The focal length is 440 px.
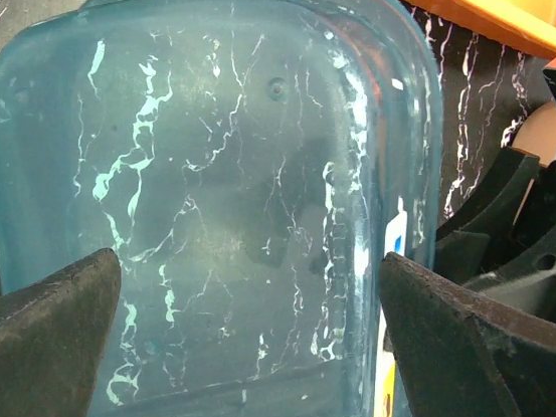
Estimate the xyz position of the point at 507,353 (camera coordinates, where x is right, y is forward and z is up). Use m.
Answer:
(0.039, 0.076, -0.025)

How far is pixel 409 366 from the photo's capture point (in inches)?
4.78

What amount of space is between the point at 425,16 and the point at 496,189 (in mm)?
300

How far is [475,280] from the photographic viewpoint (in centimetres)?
20.8

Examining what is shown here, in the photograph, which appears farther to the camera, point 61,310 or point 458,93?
point 458,93

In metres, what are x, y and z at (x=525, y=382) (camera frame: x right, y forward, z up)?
(0.039, 0.071, -0.028)

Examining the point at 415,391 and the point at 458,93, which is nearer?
the point at 415,391

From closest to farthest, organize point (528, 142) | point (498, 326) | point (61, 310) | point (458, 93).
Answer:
1. point (498, 326)
2. point (61, 310)
3. point (458, 93)
4. point (528, 142)

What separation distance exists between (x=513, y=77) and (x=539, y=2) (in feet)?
0.324

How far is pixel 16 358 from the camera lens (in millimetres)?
82

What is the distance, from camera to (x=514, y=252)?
0.815 ft

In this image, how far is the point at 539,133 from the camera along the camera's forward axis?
563 millimetres

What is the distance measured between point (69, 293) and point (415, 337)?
9.0 cm

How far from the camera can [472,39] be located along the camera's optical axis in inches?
20.20

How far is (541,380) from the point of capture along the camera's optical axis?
68 mm

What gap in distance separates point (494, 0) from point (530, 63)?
10.43 inches

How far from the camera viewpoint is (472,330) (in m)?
0.088

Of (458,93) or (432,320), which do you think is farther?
(458,93)

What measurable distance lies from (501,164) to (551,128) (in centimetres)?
37.9

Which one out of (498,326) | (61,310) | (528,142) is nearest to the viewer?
(498,326)

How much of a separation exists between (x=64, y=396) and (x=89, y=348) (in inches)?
0.68

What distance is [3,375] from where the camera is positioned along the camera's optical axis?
0.257 feet

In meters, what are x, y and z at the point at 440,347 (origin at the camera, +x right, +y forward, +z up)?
(0.037, 0.102, -0.032)
